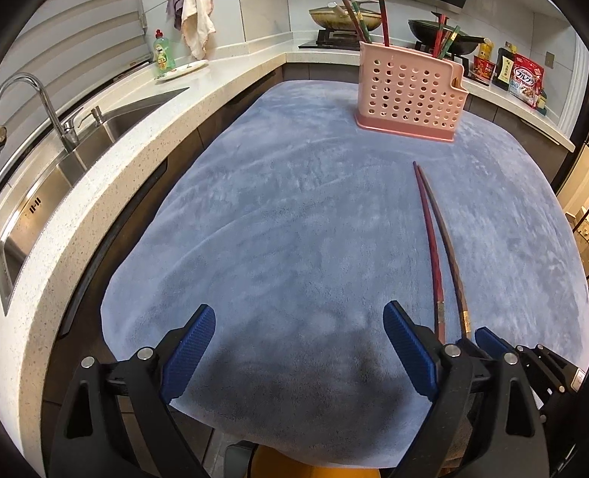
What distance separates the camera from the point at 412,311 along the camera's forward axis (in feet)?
0.550

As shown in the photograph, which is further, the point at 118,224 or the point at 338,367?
the point at 118,224

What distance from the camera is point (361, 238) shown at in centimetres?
21.1

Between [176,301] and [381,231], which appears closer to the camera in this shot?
[176,301]

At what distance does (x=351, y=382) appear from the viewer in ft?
0.462

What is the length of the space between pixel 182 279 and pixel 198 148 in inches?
11.09

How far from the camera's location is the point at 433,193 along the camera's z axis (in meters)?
0.243

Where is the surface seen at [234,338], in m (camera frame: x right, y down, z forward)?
(-0.047, 0.077, 0.165)

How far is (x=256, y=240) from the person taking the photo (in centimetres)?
21.5

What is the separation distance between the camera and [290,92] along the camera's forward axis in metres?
0.444

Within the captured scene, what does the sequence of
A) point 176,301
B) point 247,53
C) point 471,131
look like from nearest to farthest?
point 176,301, point 471,131, point 247,53

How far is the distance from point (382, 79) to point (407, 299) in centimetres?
29.6

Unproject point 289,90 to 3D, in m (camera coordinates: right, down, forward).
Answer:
(-0.012, -0.343, 0.456)

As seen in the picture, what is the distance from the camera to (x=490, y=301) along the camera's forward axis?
0.527ft

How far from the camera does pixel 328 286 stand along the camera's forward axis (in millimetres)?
186

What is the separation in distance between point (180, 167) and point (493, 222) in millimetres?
467

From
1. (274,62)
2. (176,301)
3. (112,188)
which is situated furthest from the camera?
(274,62)

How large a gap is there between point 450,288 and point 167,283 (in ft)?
0.860

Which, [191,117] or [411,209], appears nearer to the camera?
[411,209]

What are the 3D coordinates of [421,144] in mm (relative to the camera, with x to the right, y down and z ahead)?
(203, -151, 308)

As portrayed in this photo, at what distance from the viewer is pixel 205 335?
0.340 ft

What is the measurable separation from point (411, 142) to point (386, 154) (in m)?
0.072

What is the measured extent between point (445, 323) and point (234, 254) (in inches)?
7.81
